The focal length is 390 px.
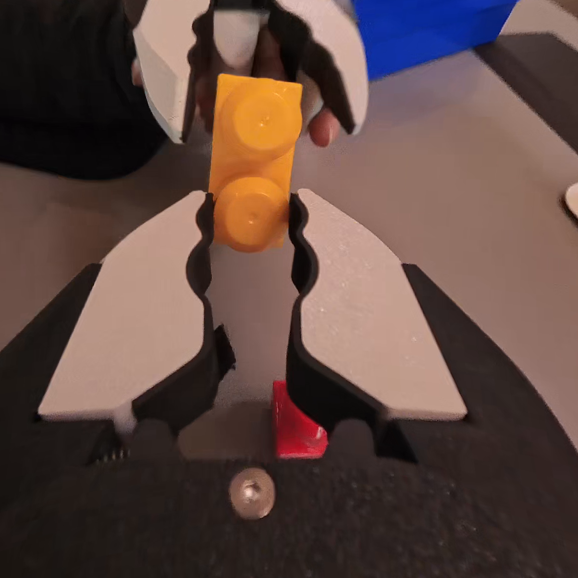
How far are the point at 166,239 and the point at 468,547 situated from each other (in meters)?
0.082

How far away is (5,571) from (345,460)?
4.2 centimetres

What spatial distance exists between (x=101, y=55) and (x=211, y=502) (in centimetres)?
31.2

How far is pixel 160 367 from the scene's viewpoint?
0.071 meters

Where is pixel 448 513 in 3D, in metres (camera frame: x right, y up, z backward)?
(0.019, -0.026, -0.056)

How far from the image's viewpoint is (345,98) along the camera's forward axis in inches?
5.36

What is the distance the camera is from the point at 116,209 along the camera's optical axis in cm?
28.8

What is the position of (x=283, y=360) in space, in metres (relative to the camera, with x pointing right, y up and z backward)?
(-0.006, -0.039, -0.239)

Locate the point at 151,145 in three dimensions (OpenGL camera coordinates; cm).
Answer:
(-12.4, 12.9, -31.6)

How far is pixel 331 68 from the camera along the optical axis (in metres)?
0.141

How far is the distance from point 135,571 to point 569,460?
6.1cm

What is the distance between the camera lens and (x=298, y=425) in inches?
7.59

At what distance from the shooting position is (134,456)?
6.0 centimetres

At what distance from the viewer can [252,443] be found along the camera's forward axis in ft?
0.704

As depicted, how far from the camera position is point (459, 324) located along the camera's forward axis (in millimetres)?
84

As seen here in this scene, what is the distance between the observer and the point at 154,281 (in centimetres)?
8.7

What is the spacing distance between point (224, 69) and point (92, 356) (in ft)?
0.579
